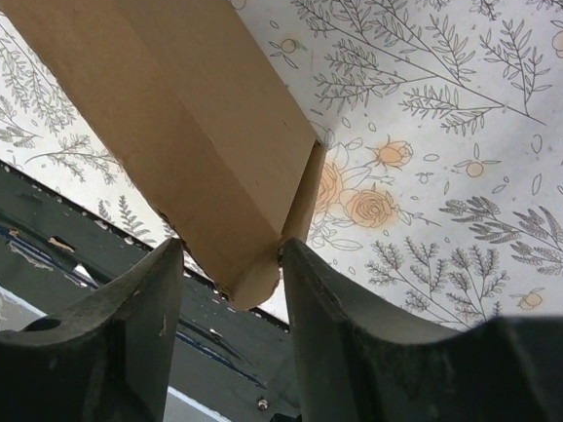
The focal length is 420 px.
Along where the gripper points, the separation between its tips and the box located at x=126, y=19 is 0.030 meters.
With respect to the fingers, the box located at x=126, y=19 is located on the left.
